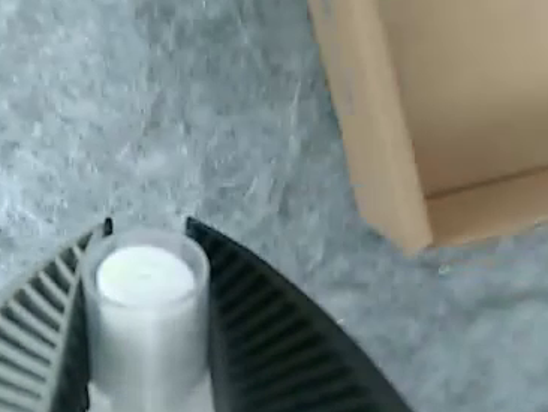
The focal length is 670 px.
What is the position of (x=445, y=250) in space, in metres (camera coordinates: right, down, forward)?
(0.052, 0.013, 0.215)

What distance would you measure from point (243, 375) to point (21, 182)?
0.131 metres

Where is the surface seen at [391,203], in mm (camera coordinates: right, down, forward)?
(29, -1, 172)

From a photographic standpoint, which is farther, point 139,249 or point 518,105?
point 518,105

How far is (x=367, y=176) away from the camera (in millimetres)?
190

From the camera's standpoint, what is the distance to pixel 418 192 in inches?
6.44

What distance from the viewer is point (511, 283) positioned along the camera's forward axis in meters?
0.212

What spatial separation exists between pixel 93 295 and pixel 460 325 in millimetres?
137

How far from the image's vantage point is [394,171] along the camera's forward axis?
16.5 centimetres

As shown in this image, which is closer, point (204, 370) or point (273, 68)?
point (204, 370)

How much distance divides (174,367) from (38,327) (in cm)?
2.4

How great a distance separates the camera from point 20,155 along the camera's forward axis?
200mm

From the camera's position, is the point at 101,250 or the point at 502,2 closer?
the point at 101,250

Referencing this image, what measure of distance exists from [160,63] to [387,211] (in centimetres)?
8.1

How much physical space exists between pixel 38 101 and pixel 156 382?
118 mm

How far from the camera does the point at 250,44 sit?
0.204 metres

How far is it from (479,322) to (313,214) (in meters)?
0.058

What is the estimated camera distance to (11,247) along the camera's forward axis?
0.205 meters

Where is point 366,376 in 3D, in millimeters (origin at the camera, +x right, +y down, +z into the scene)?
(12, 23, 94)

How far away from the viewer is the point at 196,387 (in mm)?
119

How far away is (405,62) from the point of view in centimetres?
21.6
